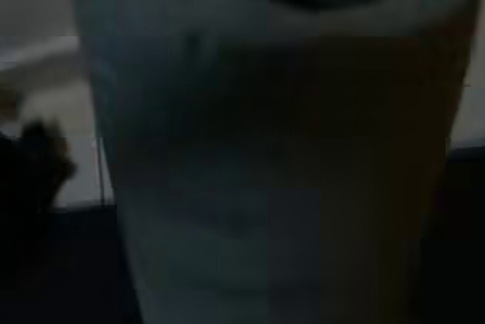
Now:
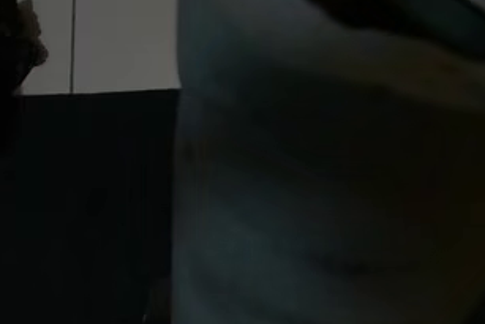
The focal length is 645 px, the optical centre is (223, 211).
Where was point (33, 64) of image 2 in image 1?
[64, 177]
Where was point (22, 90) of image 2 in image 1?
[56, 205]
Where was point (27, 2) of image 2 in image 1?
[53, 122]
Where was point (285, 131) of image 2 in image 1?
on the gripper
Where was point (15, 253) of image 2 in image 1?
out of view
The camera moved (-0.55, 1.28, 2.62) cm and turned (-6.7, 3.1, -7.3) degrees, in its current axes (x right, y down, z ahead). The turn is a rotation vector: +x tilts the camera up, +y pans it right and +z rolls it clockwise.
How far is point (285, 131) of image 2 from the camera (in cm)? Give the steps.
Match in image 1: it moves with the camera, so can't triangulate
Estimated depth ≈ 4.7 cm
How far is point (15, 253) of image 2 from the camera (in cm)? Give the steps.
Match in image 1: out of view, so can't triangulate
Estimated depth ≈ 79.1 cm
